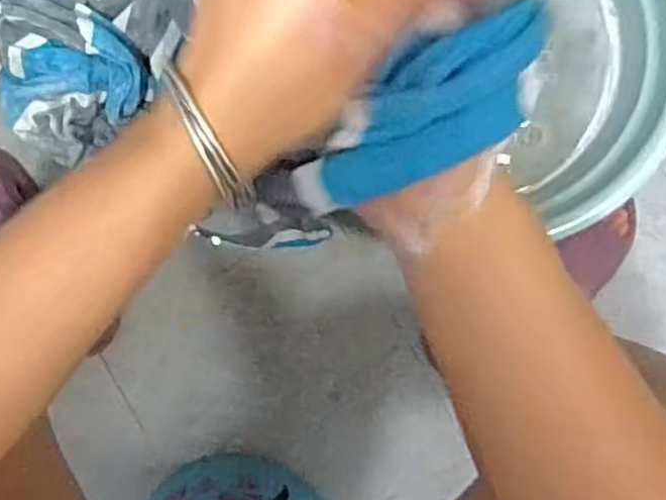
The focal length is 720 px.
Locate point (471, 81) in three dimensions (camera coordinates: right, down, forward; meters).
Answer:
(0.039, -0.051, 0.225)

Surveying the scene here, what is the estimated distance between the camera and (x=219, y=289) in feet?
2.572

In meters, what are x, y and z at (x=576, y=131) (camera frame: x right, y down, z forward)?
(0.211, -0.111, 0.711)

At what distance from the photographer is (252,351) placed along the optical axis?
799 millimetres

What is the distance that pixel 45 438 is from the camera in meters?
0.414

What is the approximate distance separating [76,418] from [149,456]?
0.101m

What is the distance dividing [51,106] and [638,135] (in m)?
0.492

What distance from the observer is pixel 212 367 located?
802mm

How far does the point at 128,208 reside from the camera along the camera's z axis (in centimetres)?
24.6

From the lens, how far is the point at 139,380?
31.09 inches

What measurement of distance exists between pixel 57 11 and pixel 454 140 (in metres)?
0.366

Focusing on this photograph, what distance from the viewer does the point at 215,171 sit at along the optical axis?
25.0 cm

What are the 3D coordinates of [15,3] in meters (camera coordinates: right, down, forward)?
(-0.233, -0.180, 0.477)

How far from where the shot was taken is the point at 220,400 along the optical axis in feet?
2.654

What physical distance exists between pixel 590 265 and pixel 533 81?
18.4 centimetres

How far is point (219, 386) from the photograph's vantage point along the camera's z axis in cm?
80.6
